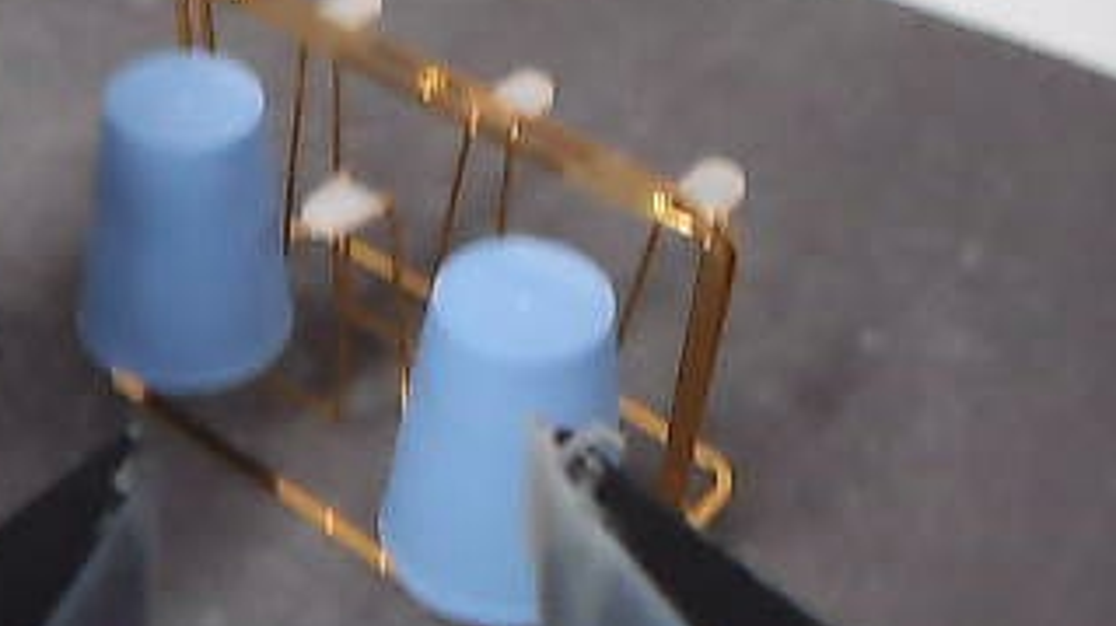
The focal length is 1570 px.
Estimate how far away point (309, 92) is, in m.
0.79
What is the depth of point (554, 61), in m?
0.81
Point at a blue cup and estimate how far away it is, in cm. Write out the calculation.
Location: (187, 295)
Edge pixels: (185, 50), (185, 393)
Apparent size = 393 - 50 = 343 px
Real size ≈ 12.3 cm
Depth = focal length × real size / apparent size = 1570 × 12.3 / 343 = 56.3 cm
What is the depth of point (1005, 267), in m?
0.71
